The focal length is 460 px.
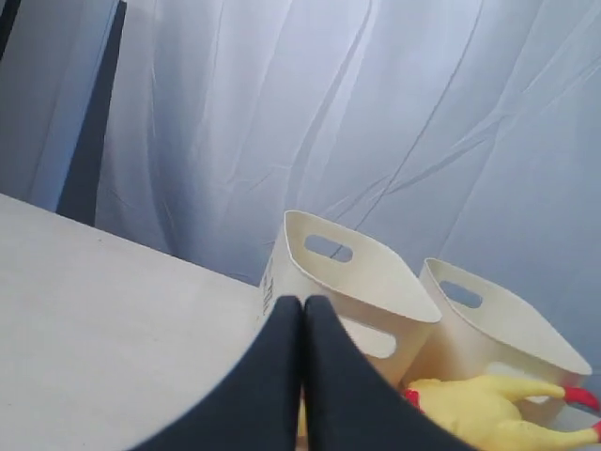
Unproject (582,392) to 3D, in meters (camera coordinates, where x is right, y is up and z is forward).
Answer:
(0.302, -0.200, 0.496)

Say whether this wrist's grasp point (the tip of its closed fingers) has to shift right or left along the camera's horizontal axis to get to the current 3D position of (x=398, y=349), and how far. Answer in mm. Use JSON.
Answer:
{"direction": "right", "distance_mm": 97}

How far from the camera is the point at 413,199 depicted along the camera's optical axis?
815 mm

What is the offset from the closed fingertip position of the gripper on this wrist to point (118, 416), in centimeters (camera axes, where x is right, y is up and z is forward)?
(-15.0, -14.4, 26.6)

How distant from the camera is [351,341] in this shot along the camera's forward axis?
0.09 metres

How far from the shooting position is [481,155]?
2.606ft

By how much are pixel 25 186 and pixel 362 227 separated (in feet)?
2.42

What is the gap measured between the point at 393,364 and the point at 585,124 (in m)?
0.57

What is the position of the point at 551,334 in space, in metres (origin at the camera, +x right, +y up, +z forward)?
(0.338, -0.175, 0.626)

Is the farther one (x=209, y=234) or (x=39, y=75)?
(x=39, y=75)

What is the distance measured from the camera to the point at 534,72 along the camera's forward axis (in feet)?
2.50

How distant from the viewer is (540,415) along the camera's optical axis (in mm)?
526

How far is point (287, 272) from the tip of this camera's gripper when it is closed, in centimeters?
34.9

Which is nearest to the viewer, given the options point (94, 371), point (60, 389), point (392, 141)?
point (60, 389)

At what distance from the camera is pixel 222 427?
63 millimetres

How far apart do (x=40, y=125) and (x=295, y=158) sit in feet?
1.86

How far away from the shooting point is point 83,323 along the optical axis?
47.4cm

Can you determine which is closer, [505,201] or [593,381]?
[505,201]

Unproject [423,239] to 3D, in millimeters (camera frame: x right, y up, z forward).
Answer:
(223, -63, 833)

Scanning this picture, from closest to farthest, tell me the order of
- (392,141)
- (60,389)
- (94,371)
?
1. (60,389)
2. (94,371)
3. (392,141)

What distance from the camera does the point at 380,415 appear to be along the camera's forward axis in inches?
2.66

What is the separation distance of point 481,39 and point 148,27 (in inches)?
22.33

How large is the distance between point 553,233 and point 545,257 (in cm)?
4.7

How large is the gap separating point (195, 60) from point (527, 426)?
0.70 meters

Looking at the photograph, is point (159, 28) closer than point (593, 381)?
Yes

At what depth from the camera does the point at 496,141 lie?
0.79m

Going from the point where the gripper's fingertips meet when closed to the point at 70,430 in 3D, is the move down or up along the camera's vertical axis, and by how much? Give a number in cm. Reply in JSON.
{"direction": "down", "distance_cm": 14.1}
